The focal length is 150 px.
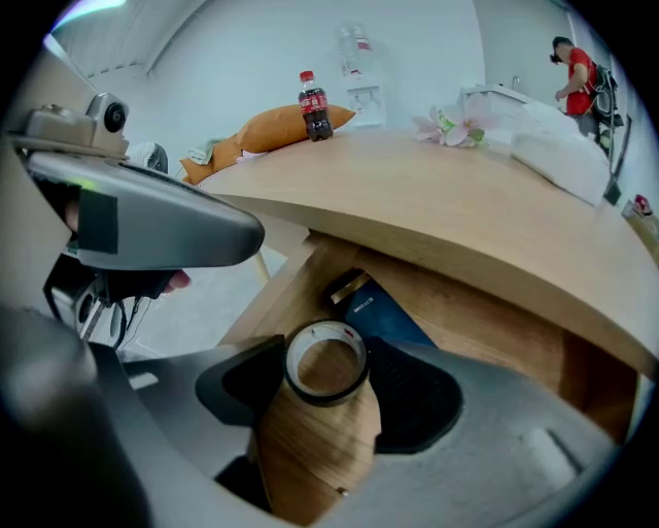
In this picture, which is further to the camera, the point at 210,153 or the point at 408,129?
the point at 210,153

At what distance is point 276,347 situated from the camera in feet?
0.27

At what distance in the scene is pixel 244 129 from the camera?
31.3 centimetres

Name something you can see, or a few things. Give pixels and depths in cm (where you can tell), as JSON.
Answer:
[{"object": "blue book", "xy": [383, 310], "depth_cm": 11.1}, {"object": "tape roll", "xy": [326, 362]}]

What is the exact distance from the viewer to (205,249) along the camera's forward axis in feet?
0.18

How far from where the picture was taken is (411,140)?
0.520 ft

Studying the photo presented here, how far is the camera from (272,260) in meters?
0.75

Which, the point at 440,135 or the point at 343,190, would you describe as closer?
the point at 343,190

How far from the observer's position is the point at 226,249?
60 millimetres

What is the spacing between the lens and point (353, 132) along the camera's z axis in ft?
1.10

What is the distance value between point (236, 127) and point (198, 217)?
2.37 m

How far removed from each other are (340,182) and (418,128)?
19.6 cm

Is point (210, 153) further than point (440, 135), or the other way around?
point (210, 153)

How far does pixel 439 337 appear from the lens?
3.99 inches

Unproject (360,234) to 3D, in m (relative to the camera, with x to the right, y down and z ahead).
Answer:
(0.015, -0.011, 0.065)

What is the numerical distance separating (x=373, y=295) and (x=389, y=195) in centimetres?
8.2

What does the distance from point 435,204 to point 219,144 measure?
94.60 inches

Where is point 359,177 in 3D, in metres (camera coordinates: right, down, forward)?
(0.021, -0.050, 0.087)
